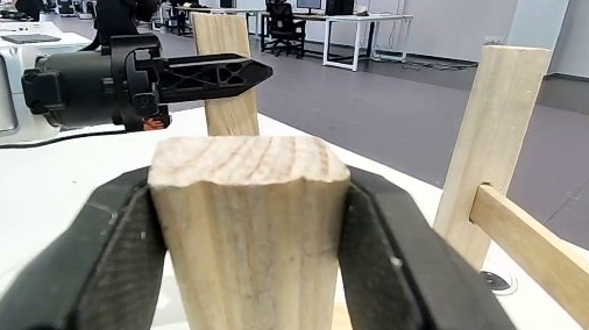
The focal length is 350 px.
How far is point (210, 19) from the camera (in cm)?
24.6
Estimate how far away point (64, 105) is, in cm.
22.8
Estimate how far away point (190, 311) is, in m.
0.10
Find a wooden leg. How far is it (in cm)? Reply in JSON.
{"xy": [250, 206], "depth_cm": 7.8}
